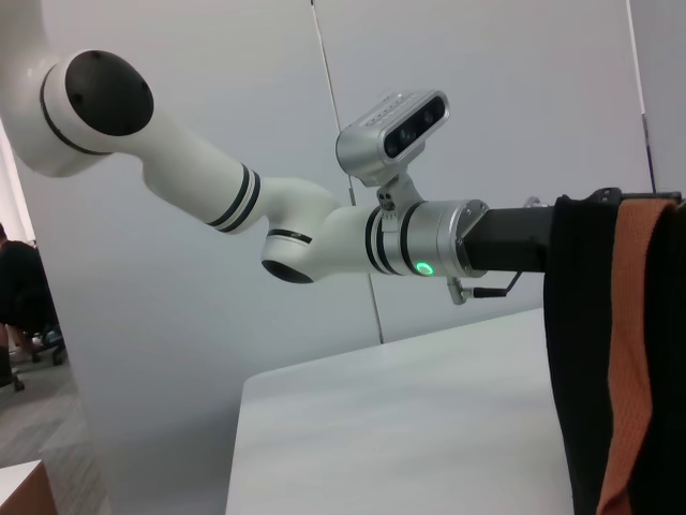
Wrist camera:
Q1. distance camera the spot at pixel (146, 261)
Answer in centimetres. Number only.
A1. 82.4

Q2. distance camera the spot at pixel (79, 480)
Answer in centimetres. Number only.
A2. 229.1

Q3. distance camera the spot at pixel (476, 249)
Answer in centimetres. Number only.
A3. 45.3

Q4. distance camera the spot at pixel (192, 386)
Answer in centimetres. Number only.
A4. 85.9

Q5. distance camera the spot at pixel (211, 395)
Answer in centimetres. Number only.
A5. 86.4

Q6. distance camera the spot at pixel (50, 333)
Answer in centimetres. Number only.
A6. 376.2

